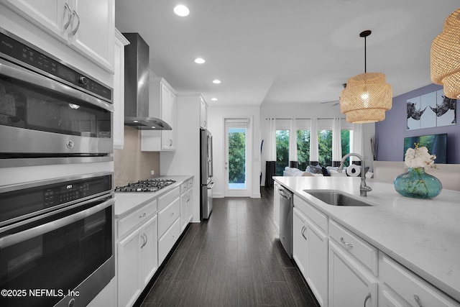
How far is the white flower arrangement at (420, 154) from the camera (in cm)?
153.3
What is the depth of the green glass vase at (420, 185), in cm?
156.9
